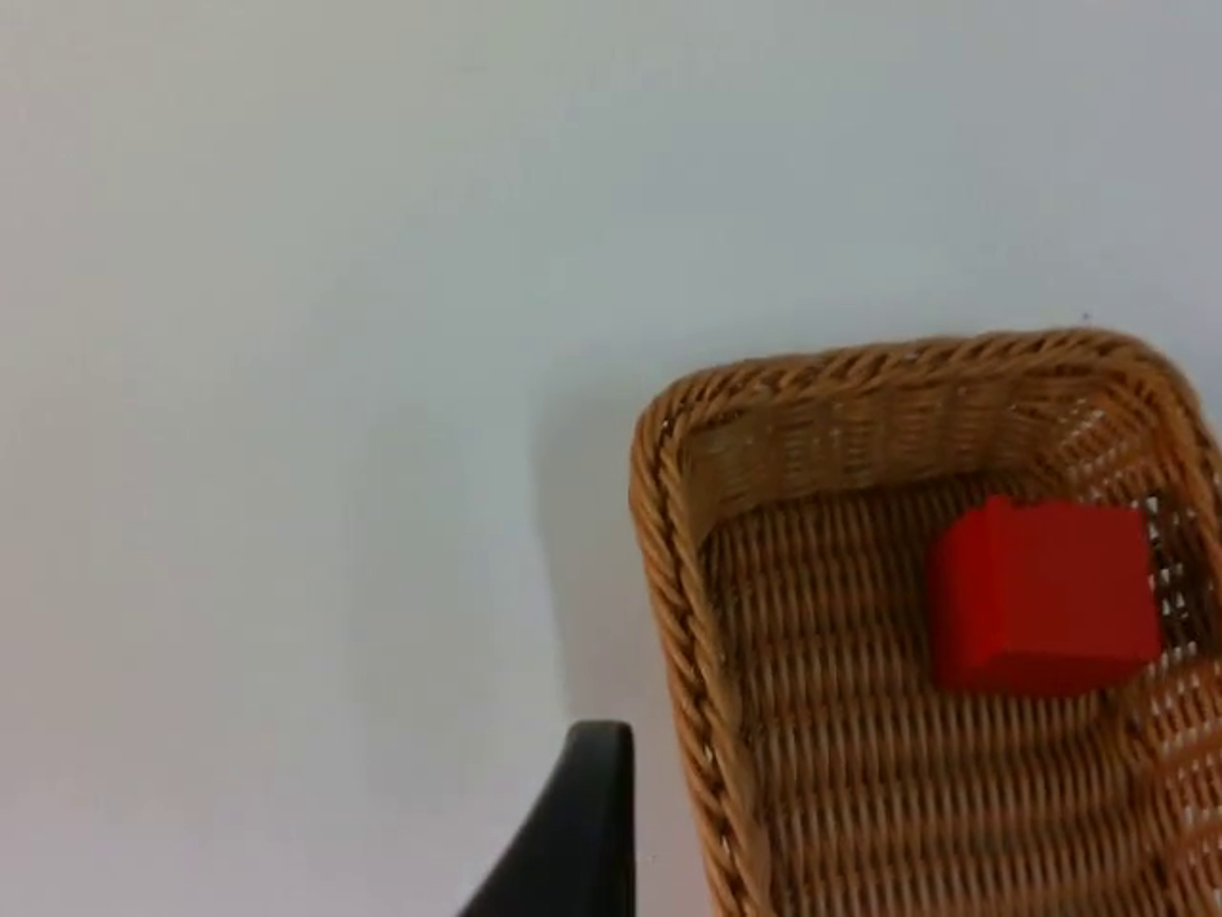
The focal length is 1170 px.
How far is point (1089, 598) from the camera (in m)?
0.353
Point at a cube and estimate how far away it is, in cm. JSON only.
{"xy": [1045, 595], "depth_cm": 35.1}
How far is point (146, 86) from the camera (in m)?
0.453
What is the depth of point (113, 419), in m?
0.405
